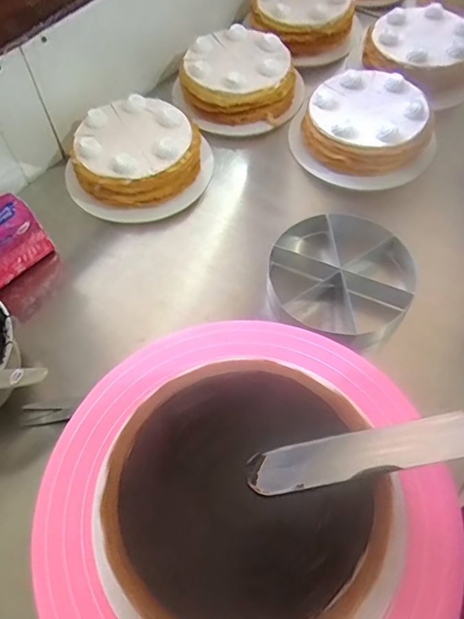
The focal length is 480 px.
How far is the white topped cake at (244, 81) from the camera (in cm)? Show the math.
Edges: (178, 74), (295, 74)
Actual size: about 18.5 cm
Size in the image = 295 - 178 = 117 px
Depth = focal length * actual size / size in the image = 480 * 18.5 / 117 = 75.9 cm
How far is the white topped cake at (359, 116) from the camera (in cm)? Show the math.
Edges: (301, 122), (433, 122)
Actual size: about 19.1 cm
Size in the image = 433 - 301 = 132 px
Depth = focal length * actual size / size in the image = 480 * 19.1 / 132 = 69.5 cm
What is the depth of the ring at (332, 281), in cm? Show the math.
Edges: (267, 280), (416, 280)
Actual size: about 17.9 cm
Size in the image = 416 - 267 = 149 px
Depth = focal length * actual size / size in the image = 480 * 17.9 / 149 = 57.7 cm
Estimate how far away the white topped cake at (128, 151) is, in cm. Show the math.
Edges: (70, 153), (200, 153)
Actual size: about 18.4 cm
Size in the image = 200 - 70 = 130 px
Depth = focal length * actual size / size in the image = 480 * 18.4 / 130 = 67.9 cm
